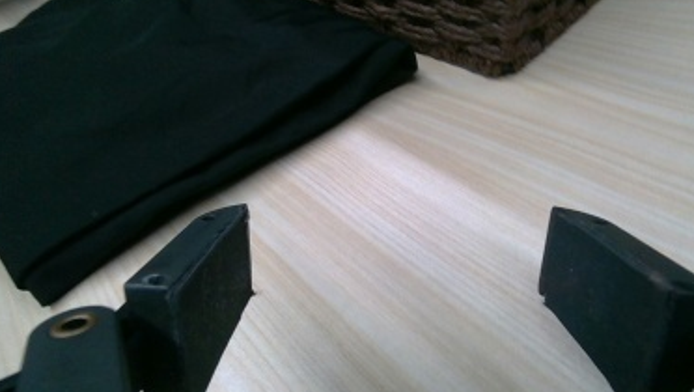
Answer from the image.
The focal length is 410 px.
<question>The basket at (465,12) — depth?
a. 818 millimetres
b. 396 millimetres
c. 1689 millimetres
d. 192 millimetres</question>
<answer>d. 192 millimetres</answer>
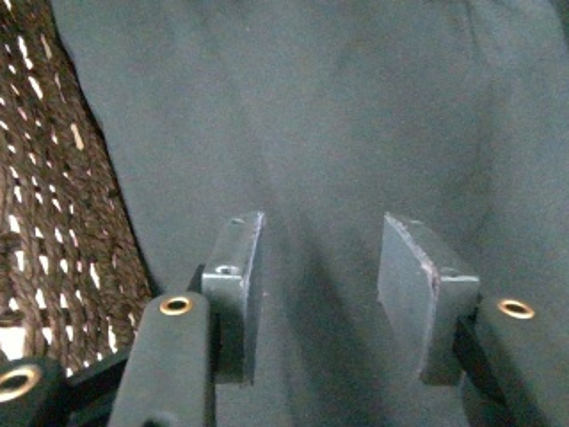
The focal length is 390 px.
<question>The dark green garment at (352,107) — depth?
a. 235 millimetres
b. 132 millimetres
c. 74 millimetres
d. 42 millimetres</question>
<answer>b. 132 millimetres</answer>
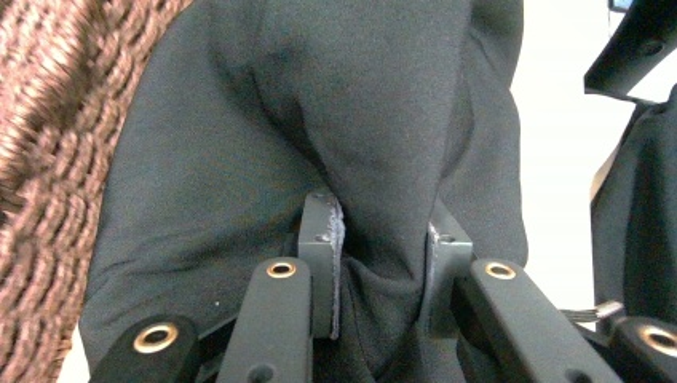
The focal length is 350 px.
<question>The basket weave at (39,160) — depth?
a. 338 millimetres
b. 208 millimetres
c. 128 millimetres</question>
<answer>c. 128 millimetres</answer>
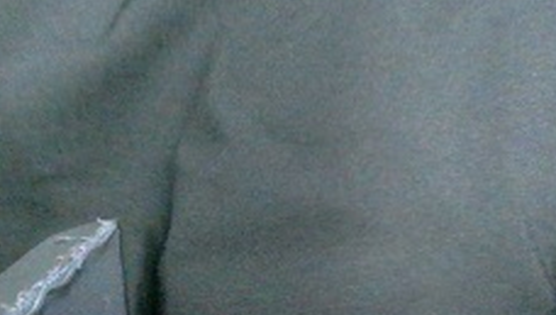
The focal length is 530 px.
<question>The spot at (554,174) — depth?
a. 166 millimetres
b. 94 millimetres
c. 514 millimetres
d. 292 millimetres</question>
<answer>b. 94 millimetres</answer>
